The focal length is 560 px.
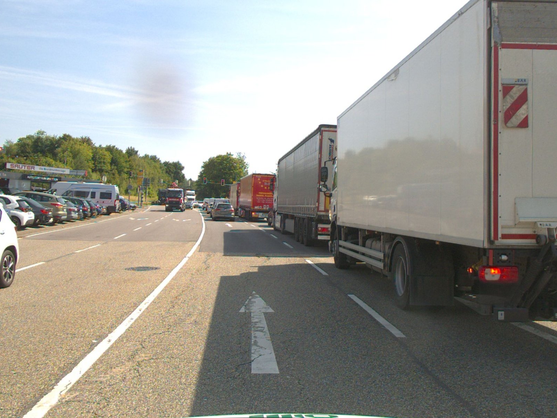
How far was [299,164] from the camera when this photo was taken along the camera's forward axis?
23909mm

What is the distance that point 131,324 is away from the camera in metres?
7.11

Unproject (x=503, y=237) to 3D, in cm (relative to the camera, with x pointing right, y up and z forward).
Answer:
(221, -27, 557)

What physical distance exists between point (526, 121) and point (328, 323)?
3437mm

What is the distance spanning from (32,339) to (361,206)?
22.9ft

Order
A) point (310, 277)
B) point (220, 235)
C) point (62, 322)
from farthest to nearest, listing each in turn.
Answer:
point (220, 235) → point (310, 277) → point (62, 322)

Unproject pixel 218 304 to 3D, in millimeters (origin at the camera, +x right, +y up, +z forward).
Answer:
(-921, -1402, 8657)

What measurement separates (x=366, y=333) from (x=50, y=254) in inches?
488

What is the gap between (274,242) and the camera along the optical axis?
22881 millimetres

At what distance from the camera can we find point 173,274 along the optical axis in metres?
12.1

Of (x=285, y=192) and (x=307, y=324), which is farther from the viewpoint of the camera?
(x=285, y=192)

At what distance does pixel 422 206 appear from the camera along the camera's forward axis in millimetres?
7759

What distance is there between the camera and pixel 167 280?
36.6 feet

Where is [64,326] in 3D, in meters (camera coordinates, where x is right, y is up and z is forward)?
(-2.65, -1.39, 6.89)

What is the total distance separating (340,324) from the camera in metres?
7.41

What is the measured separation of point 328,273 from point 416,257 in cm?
481

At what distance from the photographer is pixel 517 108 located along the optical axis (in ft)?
18.5

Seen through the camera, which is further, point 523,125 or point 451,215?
point 451,215

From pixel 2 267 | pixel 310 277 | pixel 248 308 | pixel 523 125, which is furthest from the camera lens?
pixel 310 277

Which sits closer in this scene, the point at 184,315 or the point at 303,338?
the point at 303,338

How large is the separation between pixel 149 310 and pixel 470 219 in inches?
179

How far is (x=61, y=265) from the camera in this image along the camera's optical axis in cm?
1347

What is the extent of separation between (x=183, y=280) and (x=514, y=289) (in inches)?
278
